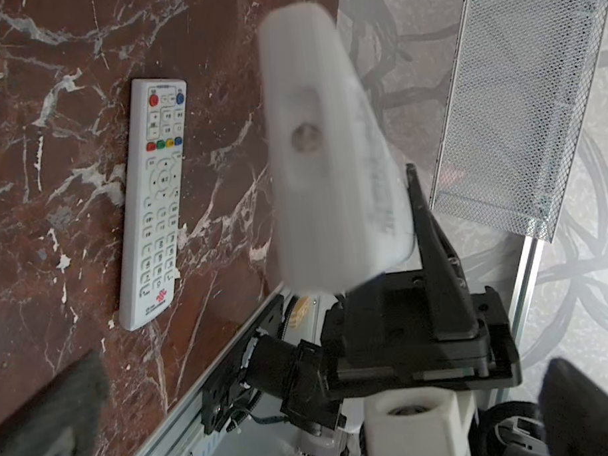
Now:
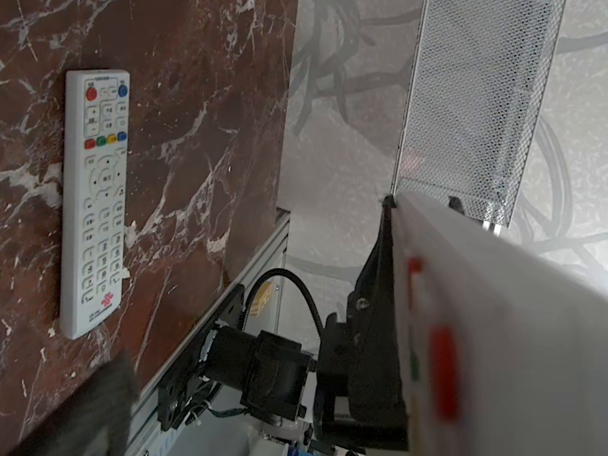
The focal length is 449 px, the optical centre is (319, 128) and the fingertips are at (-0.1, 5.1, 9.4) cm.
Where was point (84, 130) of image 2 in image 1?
[147, 134]
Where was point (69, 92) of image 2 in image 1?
[134, 98]
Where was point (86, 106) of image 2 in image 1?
[149, 112]
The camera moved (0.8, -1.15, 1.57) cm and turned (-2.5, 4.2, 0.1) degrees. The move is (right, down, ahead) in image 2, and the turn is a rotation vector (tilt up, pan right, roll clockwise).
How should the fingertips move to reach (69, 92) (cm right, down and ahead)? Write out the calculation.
In image 1: (134, 98)
Lens distortion: small
Without the rotation = (134, 98) rotated by (2.5, -4.2, -0.1) degrees = (93, 77)
Parallax in x = 93 − 69 = 24 px
Pixels from centre = 93 − 319 = -226 px
Depth = (focal length × move right − pixels from centre × move ahead) / parallax = (449 × 0.8 − (-226) × 1.57) / 24 = (359.2 − (-354.82)) / 24 = 714.02 / 24 = 29.8 cm
Right of the camera = (x − centre x) × depth / focal length = (69 − 319) × 29.8 / 449 = -16.6 cm
Down from the camera = (y − centre y) × depth / focal length = (92 − 128) × 29.8 / 449 = -2.4 cm
From the fingertips = (right, down, depth) − fingertips = (-16.6, -2.4, 29.8) − (-0.1, 5.1, 9.4) = (-16.5, -7.5, 20.4) cm
Would the fingertips close on that exact spot? no
